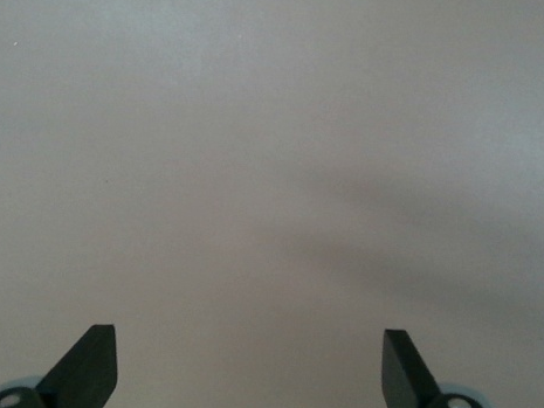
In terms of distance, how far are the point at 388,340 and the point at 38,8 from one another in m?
0.610

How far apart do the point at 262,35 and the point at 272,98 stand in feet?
0.259

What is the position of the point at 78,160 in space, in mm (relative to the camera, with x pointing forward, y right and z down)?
(604, -257, -58)

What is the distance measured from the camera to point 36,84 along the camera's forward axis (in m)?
0.585

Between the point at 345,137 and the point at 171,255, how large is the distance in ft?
0.930

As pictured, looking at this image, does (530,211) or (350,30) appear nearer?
(350,30)

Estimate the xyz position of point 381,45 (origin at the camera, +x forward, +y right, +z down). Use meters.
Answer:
(0.554, 0.137, -0.198)

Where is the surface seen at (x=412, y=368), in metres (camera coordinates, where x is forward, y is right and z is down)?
(0.126, 0.039, 0.045)

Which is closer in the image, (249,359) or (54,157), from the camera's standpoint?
(54,157)

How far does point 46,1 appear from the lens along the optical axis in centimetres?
56.2

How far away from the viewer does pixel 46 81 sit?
0.583 metres

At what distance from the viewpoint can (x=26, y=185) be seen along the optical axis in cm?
61.5

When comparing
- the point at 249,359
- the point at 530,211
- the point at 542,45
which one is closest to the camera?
the point at 542,45

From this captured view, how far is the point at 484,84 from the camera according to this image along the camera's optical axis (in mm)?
558

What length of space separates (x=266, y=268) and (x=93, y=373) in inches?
19.33

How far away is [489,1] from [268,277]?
0.450m

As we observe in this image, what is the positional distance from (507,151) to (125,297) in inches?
21.60

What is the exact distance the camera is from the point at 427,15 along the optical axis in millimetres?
544

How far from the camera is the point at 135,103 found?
584 millimetres

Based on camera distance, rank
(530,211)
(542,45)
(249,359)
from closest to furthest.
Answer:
(542,45)
(530,211)
(249,359)

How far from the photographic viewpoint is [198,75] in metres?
0.572

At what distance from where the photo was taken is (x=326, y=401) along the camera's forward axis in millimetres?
660
